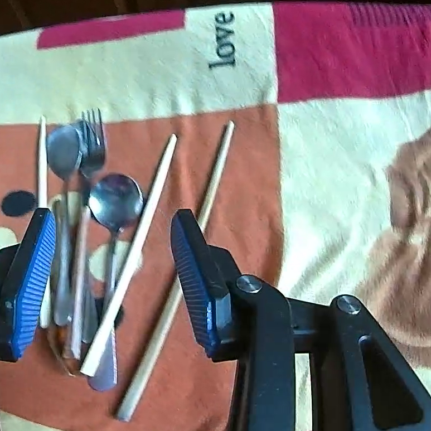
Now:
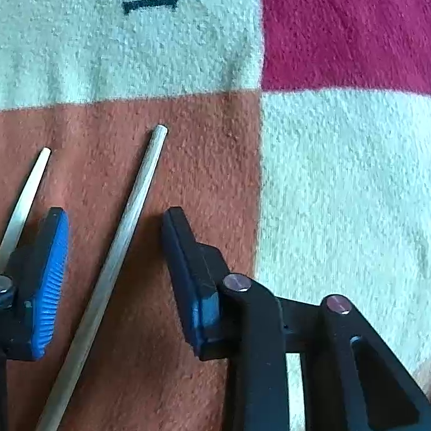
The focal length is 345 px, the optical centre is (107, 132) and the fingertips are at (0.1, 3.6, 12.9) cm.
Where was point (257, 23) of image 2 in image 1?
[274, 71]
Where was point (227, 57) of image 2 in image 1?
[260, 88]
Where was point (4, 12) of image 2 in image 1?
[141, 67]
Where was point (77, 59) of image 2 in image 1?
[186, 92]
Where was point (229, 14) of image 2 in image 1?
[260, 67]
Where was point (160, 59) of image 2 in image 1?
[228, 91]
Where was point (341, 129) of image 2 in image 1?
[319, 119]
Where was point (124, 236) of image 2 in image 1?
[218, 172]
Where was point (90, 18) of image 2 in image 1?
[191, 71]
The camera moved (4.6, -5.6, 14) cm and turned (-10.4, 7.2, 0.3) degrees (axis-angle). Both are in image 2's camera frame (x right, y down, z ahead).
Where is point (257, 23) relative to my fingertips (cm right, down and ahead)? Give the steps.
In image 1: (274, 71)
Lens distortion: too large to triangulate
Depth by eye ≈ 13.1 cm
Right of the camera ≈ 6.4 cm
Down from the camera ≈ -4.6 cm
Offset = (right, down, depth) - fingertips = (6.4, -4.6, 13.1) - (0.1, 3.6, 12.9) = (6.3, -8.2, 0.2) cm
Between the fingers? no
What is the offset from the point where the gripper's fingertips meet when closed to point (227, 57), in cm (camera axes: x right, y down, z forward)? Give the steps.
In image 1: (260, 88)
Lens distortion: noticeable, but triangulation still works here
With the camera's turn undone = (260, 88) rotated by (10.4, -7.2, -0.3) degrees = (215, 25)
Shift in y = 25 - 57 = -32 px
Pixels from centre = 25 - 132 = -107 px
Depth = (focal length × move down - pixels from centre × move ahead) / shift = (345 × (-5.6) - (-107) × 14) / (-32) = (-1932 - (-1498)) / (-32) = -434 / (-32) = 13.6 cm
Right of the camera ≈ 5.1 cm
Down from the camera ≈ -3.1 cm
Offset = (right, down, depth) - fingertips = (5.1, -3.1, 13.6) - (0.1, 3.6, 12.9) = (5.0, -6.7, 0.7) cm
Between the fingers? no
